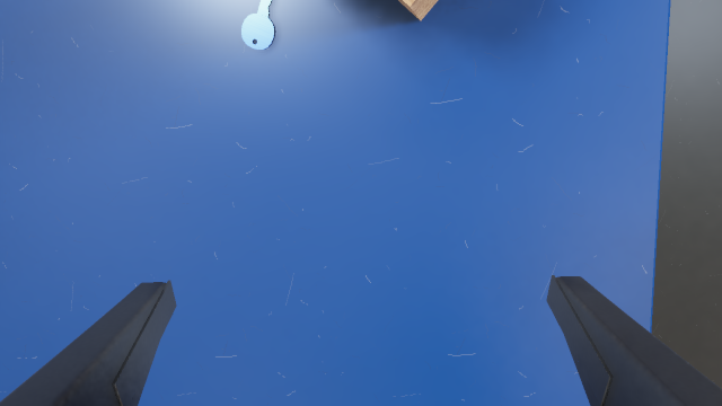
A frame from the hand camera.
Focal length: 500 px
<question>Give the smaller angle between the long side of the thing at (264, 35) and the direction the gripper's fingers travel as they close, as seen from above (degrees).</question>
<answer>78°</answer>
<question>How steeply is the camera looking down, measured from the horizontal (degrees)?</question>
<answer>71°</answer>
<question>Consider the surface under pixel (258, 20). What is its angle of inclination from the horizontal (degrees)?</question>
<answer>1°</answer>
